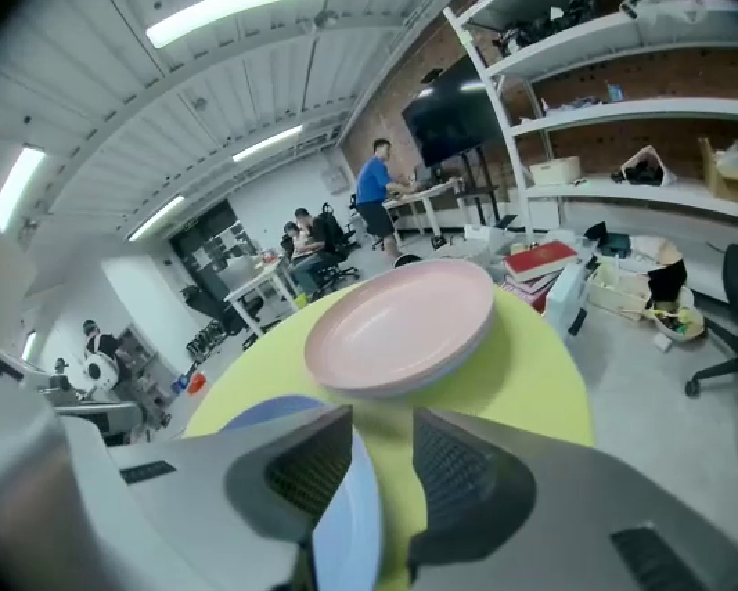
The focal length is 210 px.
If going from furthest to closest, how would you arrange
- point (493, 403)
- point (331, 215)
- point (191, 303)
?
point (331, 215) > point (191, 303) > point (493, 403)

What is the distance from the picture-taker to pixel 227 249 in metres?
4.543

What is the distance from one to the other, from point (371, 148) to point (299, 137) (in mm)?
1499

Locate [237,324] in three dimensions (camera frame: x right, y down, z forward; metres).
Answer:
(-1.612, 0.339, 2.333)

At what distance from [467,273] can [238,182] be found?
529.2 centimetres

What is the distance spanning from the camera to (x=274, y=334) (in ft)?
1.497

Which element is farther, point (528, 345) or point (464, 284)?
point (464, 284)

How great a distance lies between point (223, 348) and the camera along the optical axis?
10.480 feet

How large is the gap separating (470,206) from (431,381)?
8.937ft

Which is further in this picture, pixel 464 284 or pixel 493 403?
pixel 464 284

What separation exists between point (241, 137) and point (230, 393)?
13.449 ft

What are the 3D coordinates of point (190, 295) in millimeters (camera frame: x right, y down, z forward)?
(-2057, -25, 2021)

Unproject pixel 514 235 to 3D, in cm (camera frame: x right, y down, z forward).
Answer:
(107.5, -45.8, 133.4)

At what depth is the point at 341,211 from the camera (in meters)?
5.223

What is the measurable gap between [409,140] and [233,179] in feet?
12.119

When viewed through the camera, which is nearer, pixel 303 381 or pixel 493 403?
pixel 493 403

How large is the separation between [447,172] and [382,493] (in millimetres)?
2964

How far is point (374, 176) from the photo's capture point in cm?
211.2

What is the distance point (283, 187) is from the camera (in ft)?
15.250

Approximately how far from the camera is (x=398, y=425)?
160 mm

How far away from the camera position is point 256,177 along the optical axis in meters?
4.323

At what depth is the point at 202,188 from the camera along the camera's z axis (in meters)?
3.290

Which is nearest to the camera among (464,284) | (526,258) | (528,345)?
(528,345)
